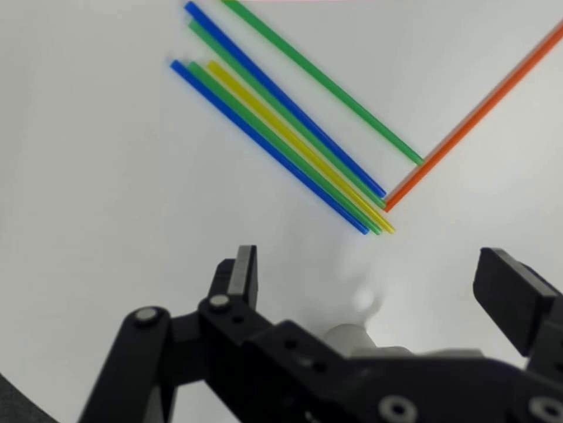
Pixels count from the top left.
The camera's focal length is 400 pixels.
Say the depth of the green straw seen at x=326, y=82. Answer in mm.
361
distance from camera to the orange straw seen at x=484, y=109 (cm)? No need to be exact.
39
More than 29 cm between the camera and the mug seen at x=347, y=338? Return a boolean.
true
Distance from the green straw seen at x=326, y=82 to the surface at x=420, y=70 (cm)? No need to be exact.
9
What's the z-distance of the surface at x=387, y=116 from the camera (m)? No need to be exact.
0.38
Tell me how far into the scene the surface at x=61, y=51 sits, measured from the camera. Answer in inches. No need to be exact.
13
